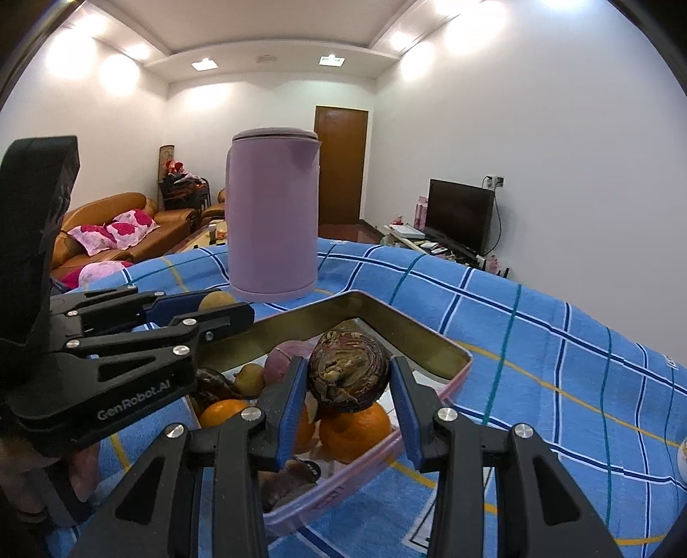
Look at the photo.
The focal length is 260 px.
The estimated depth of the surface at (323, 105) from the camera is 3.426 m.
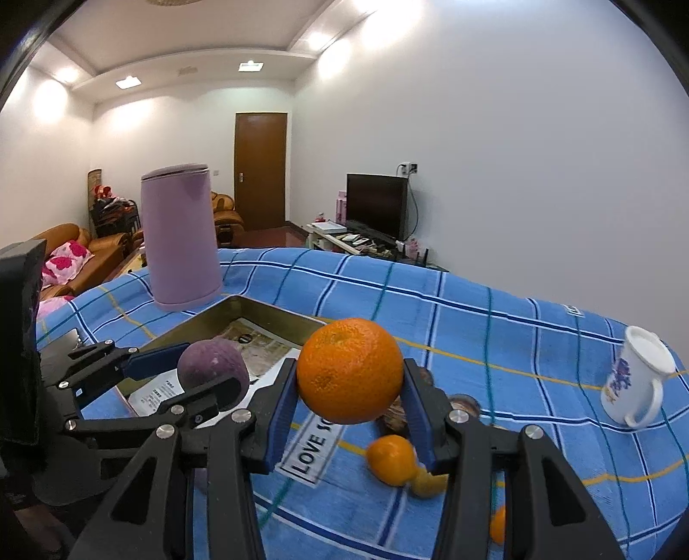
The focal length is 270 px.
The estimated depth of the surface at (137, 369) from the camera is 0.128 m.
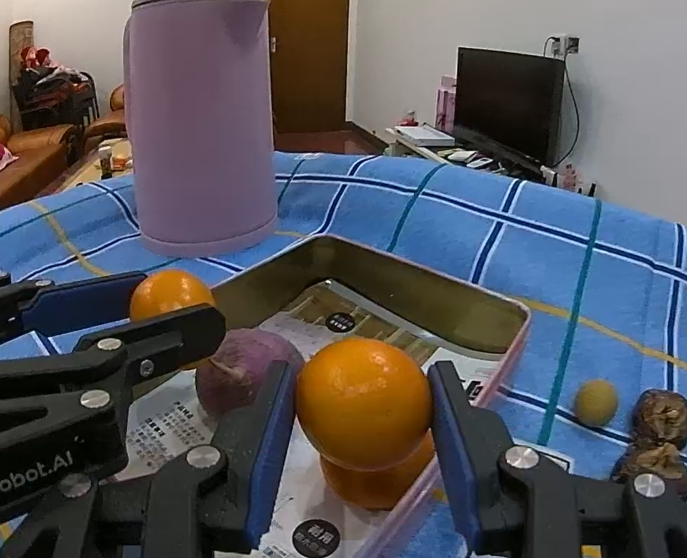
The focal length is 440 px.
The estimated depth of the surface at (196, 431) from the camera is 0.200 m.
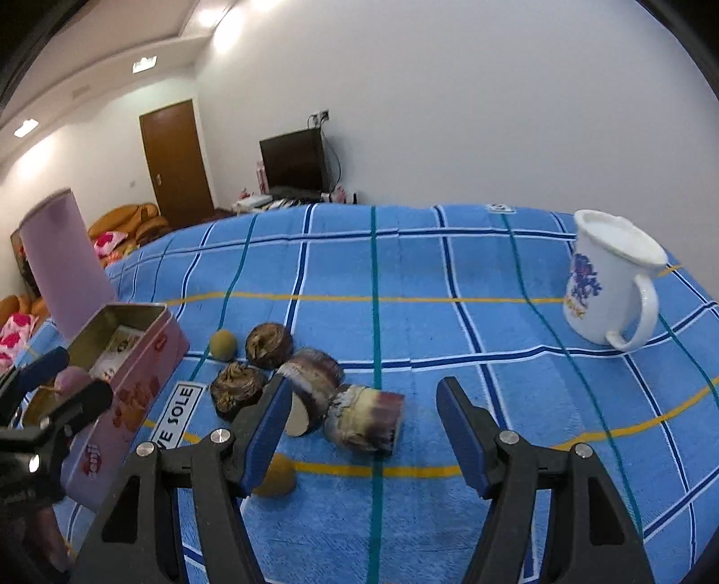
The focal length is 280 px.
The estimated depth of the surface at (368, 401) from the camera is 0.135 m.
